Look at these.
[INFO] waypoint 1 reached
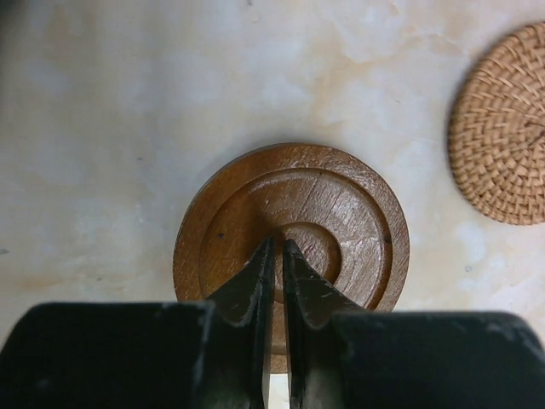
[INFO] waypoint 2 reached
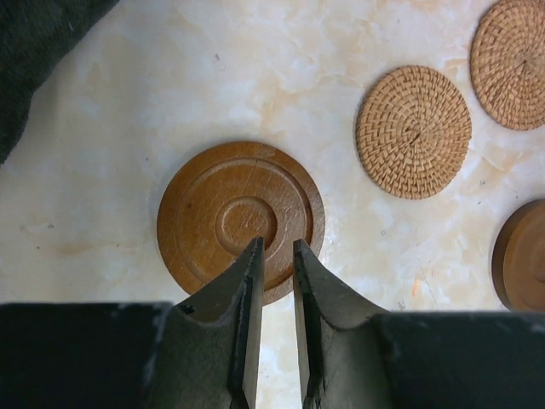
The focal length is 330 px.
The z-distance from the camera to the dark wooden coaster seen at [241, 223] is 0.218 m.
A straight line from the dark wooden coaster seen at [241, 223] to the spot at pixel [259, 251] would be 0.092 m long.
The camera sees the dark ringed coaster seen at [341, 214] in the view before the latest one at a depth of 0.150 m.
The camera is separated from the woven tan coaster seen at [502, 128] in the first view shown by 0.161 m.
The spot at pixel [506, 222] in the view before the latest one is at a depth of 0.172 m.
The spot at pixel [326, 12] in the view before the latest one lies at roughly 0.140 m from the camera.
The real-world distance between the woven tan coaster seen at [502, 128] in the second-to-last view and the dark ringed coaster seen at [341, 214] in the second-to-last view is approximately 0.092 m.
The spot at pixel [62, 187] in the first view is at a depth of 0.136 m.
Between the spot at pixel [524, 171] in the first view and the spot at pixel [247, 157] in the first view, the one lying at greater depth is the spot at pixel [524, 171] in the first view.
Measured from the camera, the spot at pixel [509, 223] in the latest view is 0.281 m away.
